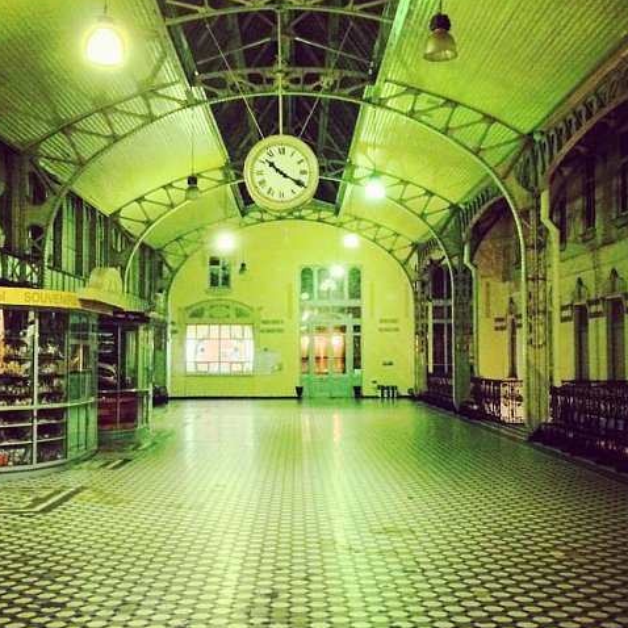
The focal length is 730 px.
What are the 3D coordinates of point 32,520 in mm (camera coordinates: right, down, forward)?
(-2784, 2044, 7180)

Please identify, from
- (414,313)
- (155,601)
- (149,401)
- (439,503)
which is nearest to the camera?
(155,601)

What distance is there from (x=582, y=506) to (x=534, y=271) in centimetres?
649

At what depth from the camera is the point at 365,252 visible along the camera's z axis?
93.1 feet

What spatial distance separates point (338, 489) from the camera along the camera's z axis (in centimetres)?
894

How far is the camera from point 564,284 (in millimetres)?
16482

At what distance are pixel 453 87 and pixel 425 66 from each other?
71 centimetres

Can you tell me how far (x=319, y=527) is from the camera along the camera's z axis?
7000 mm

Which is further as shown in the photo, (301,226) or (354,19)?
(301,226)

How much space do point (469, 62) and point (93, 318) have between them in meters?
7.31

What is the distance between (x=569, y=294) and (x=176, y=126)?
9.30 meters

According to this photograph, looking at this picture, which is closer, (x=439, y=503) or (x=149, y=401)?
(x=439, y=503)

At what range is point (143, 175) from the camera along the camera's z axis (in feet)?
58.9

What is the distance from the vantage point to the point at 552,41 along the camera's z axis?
10.4 metres

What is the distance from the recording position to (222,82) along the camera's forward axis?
53.7 ft

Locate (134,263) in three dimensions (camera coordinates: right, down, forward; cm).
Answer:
(-562, -158, 2290)

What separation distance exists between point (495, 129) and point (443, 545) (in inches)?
388

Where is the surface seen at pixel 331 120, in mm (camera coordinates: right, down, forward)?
(480, -5273, 20030)

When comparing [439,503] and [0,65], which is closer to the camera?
[439,503]

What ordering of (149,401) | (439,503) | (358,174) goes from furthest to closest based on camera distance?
(358,174) → (149,401) → (439,503)

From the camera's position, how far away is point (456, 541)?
21.2 feet

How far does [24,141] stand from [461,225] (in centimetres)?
1154

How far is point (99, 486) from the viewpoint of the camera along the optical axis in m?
9.10
